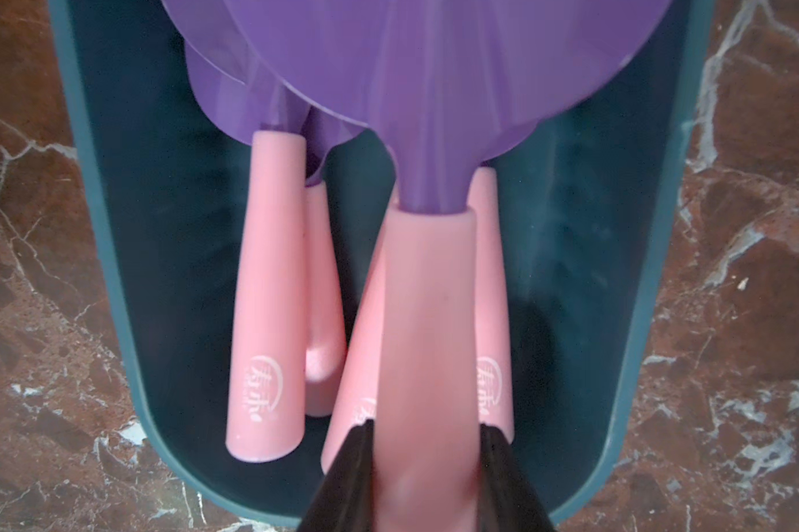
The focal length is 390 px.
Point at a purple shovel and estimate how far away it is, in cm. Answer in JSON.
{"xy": [444, 3], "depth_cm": 6.2}
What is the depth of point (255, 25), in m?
0.066
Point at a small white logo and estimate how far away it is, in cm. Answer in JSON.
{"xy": [263, 384], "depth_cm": 12.7}
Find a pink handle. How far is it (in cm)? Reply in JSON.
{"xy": [271, 298], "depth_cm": 12.7}
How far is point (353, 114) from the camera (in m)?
0.070
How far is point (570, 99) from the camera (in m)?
0.065
